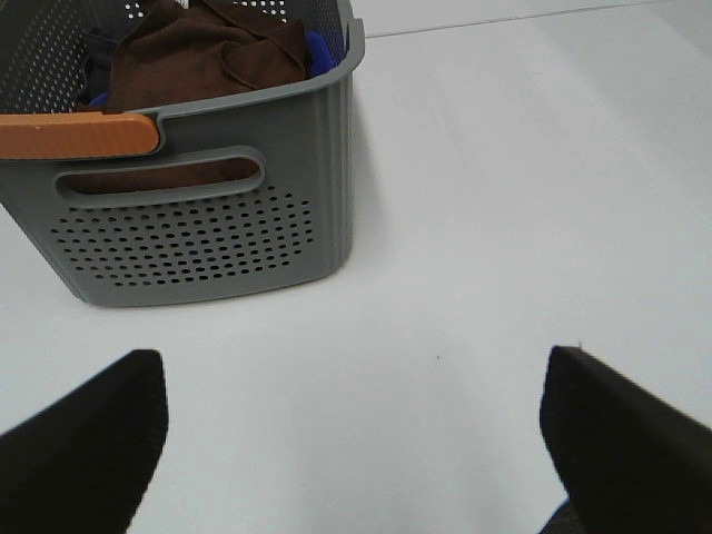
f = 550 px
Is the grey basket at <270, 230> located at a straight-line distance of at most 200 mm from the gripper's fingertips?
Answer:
No
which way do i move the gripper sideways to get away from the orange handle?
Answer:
Right
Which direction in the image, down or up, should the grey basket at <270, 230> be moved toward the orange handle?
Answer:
Up
